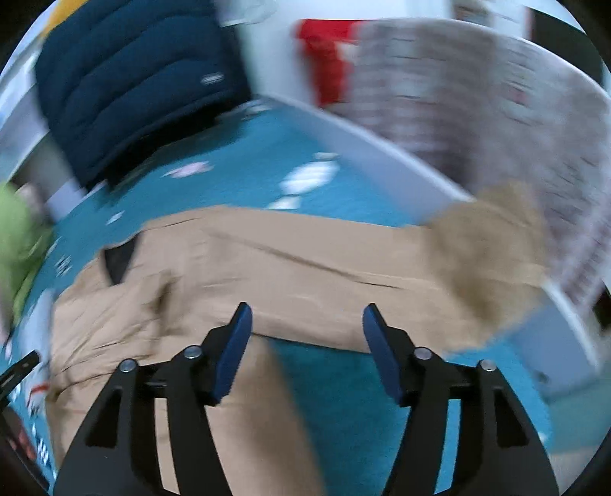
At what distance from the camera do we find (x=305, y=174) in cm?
40.1

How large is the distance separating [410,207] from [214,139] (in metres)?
0.621

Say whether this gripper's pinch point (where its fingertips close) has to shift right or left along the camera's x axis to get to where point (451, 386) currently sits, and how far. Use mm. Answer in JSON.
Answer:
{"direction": "right", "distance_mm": 48}

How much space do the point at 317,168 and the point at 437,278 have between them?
28.6cm

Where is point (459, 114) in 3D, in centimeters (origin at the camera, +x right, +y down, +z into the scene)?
(18.0, -15.6, 19.8)

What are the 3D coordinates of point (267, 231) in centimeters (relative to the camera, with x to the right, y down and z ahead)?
(-4.4, -2.0, 28.0)

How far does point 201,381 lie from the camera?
64 millimetres

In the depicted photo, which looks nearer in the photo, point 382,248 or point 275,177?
point 382,248

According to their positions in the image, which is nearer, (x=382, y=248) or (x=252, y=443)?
(x=252, y=443)

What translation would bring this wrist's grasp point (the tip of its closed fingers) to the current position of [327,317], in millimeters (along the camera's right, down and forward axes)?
(17, 20, 55)

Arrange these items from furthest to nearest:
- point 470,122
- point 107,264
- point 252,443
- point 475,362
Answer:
point 107,264
point 470,122
point 475,362
point 252,443

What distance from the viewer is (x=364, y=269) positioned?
23.2 centimetres

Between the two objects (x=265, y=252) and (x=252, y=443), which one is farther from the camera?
(x=265, y=252)

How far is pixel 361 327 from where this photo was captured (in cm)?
18.3

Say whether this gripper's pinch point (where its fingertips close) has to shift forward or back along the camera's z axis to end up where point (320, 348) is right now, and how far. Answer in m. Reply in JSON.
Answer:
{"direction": "forward", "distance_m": 0.071}

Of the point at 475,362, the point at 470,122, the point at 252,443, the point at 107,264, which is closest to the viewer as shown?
the point at 252,443

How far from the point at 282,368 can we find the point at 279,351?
0.017 metres

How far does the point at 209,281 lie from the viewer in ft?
0.747

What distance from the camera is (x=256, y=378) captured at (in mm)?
178

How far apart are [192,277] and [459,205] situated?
291 mm

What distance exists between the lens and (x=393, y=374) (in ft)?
0.232

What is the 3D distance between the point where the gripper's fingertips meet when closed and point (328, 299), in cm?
7.9

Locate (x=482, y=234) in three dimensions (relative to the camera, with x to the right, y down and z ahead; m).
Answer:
(0.140, -0.010, 0.148)

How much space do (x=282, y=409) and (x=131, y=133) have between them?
68.8cm

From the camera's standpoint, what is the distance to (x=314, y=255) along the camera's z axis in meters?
0.249

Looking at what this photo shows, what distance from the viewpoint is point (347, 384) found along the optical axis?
0.176m

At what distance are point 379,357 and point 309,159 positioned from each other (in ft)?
1.334
